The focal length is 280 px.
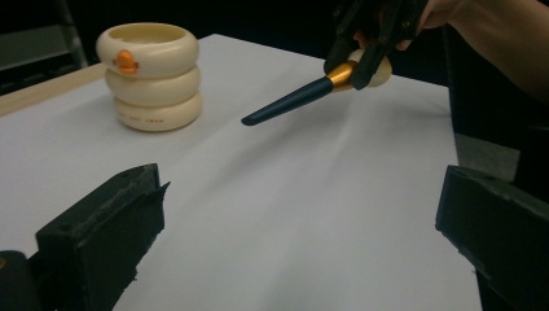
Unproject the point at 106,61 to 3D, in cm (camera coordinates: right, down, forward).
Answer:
(-16.5, -9.3, 27.6)

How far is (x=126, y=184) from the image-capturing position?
0.228ft

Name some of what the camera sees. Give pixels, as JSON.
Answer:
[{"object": "ring-shaped cup", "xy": [150, 77]}]

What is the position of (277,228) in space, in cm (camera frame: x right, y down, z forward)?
(0.4, 6.2, 23.5)

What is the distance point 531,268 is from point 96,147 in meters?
0.341

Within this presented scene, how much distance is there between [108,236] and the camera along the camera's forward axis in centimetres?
6.0

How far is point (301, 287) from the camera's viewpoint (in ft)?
0.649

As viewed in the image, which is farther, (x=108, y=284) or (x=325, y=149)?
(x=325, y=149)

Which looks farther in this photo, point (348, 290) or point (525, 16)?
point (525, 16)

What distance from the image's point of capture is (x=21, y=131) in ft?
0.997

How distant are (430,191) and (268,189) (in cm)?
17.1

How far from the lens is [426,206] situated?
27.3 cm

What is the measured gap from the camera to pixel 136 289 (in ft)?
0.606

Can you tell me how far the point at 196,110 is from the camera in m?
0.341

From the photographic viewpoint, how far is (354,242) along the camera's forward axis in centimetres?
23.1

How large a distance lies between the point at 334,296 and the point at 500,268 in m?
0.145

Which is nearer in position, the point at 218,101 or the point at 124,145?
the point at 124,145

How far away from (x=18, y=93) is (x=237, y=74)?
30.4 centimetres
